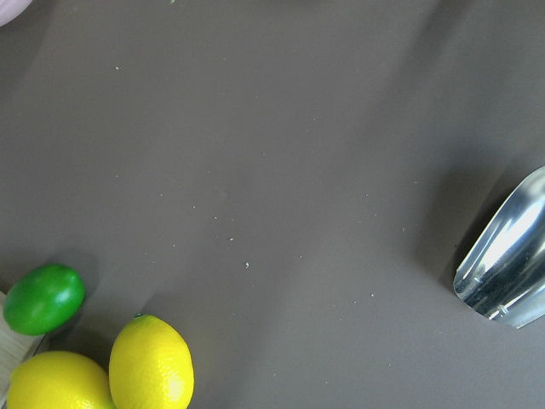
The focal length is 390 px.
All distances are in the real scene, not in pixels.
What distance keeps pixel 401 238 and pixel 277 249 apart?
11.0 centimetres

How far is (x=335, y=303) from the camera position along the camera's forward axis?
1.145 ft

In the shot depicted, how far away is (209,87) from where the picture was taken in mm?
364

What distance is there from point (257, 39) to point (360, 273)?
0.231 meters

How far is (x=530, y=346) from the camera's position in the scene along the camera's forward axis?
1.094 feet

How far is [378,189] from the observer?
1.141 feet

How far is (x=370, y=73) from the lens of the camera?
1.151 ft

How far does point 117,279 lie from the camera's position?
1.206 feet

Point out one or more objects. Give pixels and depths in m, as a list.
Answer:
- metal scoop (507, 263): 0.320 m

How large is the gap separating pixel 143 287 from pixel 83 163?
0.131 m

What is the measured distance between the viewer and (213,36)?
36.5 centimetres

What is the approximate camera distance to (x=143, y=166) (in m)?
0.368

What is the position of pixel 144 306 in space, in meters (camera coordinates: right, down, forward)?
(-0.120, 0.095, 0.365)

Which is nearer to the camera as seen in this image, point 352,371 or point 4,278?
point 352,371

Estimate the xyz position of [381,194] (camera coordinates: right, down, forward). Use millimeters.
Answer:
(96, -8, 347)

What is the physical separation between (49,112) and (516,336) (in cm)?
47.0

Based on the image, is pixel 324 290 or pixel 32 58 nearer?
pixel 324 290
